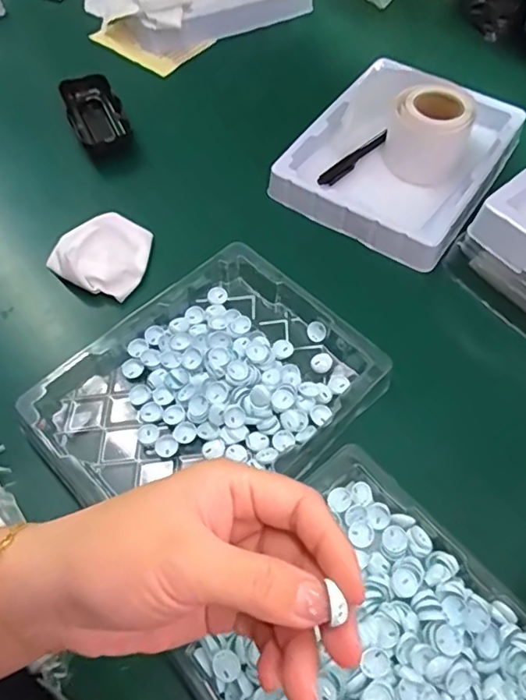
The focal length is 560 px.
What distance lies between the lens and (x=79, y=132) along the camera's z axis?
1.832 ft

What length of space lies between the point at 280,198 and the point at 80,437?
27.7cm

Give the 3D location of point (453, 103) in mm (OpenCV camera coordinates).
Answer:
(174, -226, 512)

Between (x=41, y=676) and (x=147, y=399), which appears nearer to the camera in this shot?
(x=41, y=676)

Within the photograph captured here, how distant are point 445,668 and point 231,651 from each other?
0.378 feet

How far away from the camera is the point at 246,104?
0.778 metres

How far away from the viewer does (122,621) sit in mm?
200

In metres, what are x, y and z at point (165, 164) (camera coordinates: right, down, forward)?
(-0.132, -0.251, 0.757)

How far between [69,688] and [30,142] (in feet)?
2.865

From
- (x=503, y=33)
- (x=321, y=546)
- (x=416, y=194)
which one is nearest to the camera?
(x=321, y=546)

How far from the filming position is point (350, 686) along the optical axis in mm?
297

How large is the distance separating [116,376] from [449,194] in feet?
1.124

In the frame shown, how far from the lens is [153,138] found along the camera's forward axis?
0.721m

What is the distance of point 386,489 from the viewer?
0.359 metres

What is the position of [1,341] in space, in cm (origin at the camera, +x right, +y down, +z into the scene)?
(-20.9, -0.7, 44.7)

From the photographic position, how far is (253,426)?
0.393m

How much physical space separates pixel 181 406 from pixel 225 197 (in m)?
0.474

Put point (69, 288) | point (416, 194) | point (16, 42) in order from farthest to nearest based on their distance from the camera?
point (16, 42)
point (416, 194)
point (69, 288)

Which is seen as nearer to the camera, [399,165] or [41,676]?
[41,676]

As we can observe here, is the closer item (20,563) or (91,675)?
(20,563)

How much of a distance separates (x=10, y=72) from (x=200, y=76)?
30.7 cm

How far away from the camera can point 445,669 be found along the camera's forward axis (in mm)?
299

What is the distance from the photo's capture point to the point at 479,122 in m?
0.561
